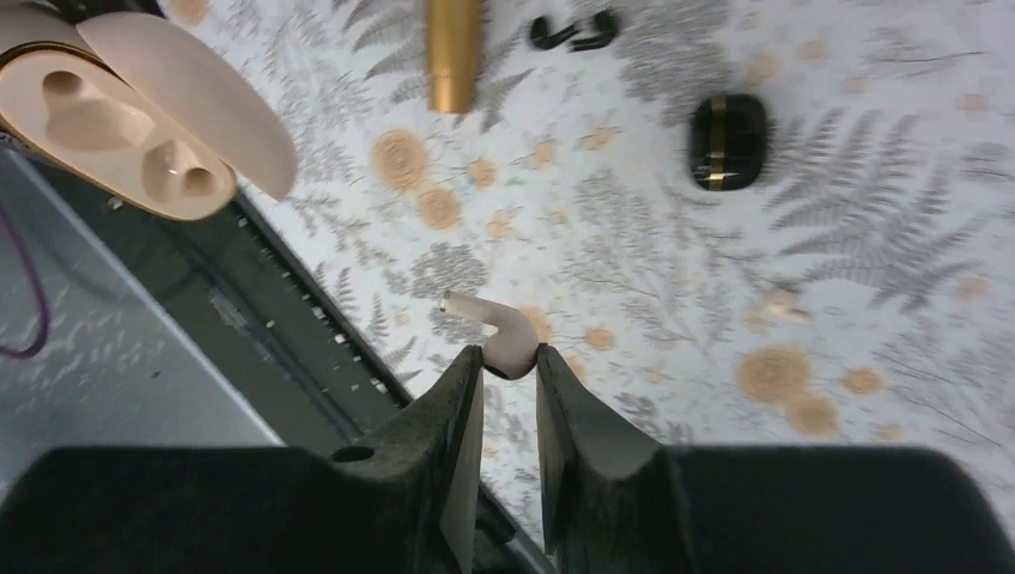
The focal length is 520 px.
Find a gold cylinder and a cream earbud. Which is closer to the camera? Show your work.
Gold cylinder: at (460, 32), depth ≈ 29.0 cm
Cream earbud: at (509, 349), depth ≈ 13.9 cm
Comparison: 13.9 < 29.0
Answer: cream earbud
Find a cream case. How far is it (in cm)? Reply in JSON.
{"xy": [125, 101], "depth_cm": 10.3}
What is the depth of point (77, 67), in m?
0.095
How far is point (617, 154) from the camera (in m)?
0.321
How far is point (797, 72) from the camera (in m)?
0.287
